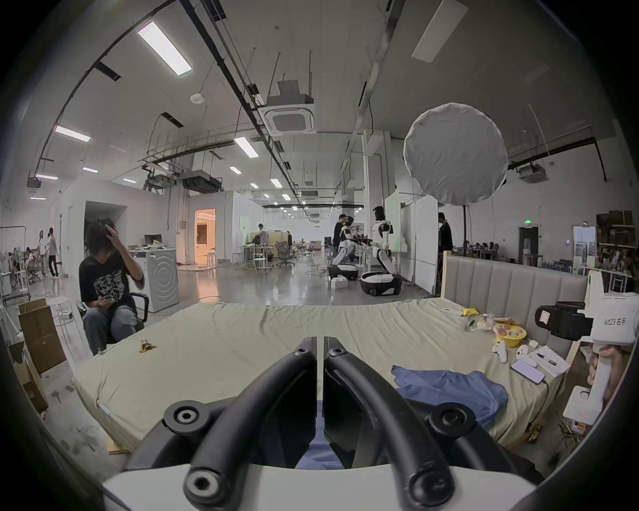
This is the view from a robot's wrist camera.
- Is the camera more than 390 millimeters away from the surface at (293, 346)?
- yes
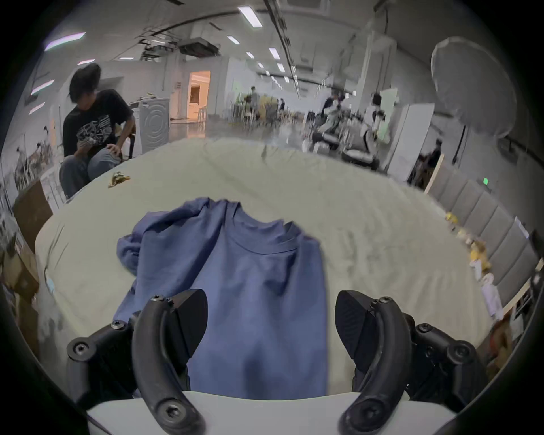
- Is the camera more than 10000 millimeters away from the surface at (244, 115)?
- no
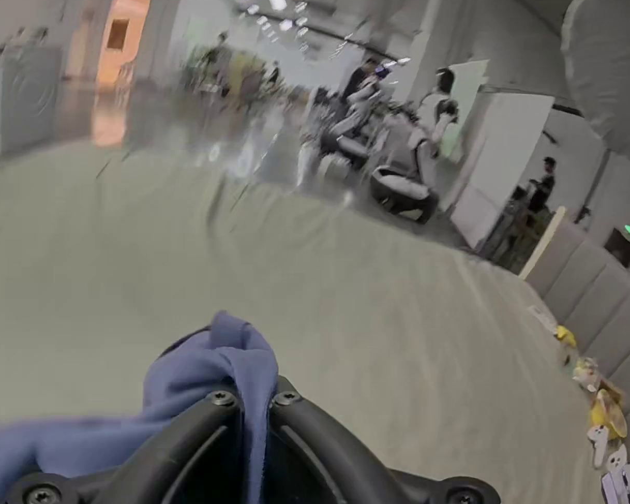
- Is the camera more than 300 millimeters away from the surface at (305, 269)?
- yes
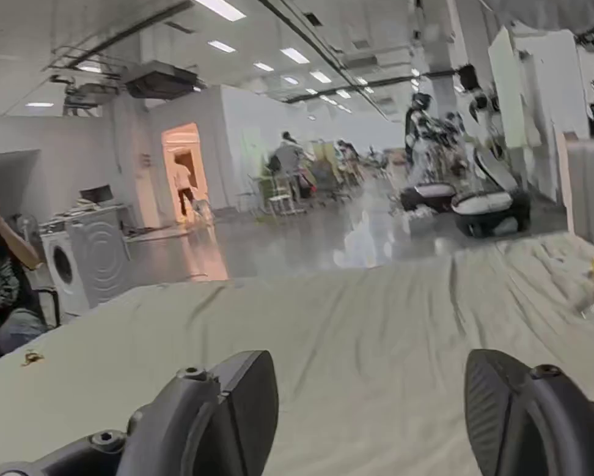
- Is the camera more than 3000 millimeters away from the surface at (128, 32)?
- yes
